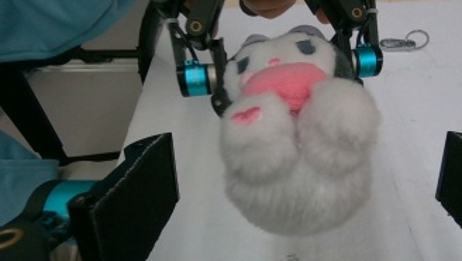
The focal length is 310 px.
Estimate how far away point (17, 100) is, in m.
0.48
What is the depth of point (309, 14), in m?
0.49
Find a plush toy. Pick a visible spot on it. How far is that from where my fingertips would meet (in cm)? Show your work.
Where the fingertips would meet: pixel (299, 152), depth ≈ 11.2 cm
Plush toy: pixel (302, 117), depth ≈ 8.9 cm
Ahead = object depth - fingertip depth = 8.9 - 11.2 = -2.3 cm
Right of the fingertips ≈ -0.1 cm
Down from the fingertips ≈ -1.1 cm
Straight-line distance = √(ahead² + right² + down²) = √((-2.3)² + (-0.1)² + (-1.1)²) = 2.6 cm
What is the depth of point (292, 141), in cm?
8.5
